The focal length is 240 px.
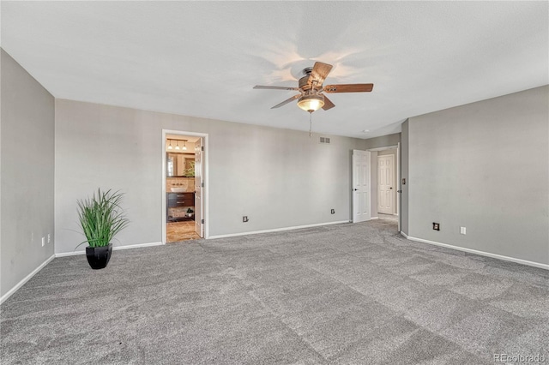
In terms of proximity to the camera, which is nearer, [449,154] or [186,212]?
[449,154]

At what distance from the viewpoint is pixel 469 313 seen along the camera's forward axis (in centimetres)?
222

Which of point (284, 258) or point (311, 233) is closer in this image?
point (284, 258)

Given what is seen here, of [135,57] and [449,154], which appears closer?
[135,57]

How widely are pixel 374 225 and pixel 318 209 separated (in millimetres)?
1536

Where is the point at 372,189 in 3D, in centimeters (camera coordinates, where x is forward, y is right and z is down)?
(757, 305, 23)

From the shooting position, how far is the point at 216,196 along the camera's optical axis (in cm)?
509

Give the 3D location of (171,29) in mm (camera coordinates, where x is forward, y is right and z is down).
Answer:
(2045, -860, -1285)

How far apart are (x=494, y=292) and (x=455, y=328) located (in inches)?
43.2

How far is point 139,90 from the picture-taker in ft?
11.3

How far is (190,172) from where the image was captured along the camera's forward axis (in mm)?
7520

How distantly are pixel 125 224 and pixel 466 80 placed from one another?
18.3ft

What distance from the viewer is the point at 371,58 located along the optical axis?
2.51 m

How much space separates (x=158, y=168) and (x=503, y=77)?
5.34 metres

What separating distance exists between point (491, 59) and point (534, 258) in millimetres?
2864

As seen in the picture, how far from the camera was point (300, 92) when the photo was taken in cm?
307

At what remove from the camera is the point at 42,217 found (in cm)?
332

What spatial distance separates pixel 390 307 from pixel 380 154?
24.8 feet

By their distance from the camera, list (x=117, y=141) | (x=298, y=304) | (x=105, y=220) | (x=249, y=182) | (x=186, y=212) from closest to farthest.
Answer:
1. (x=298, y=304)
2. (x=105, y=220)
3. (x=117, y=141)
4. (x=249, y=182)
5. (x=186, y=212)

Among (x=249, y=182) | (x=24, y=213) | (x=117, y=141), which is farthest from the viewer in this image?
(x=249, y=182)

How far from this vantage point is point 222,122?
5152 millimetres

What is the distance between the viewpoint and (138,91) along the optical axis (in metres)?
3.48

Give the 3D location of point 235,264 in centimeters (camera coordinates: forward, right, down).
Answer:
(353, -57, 119)
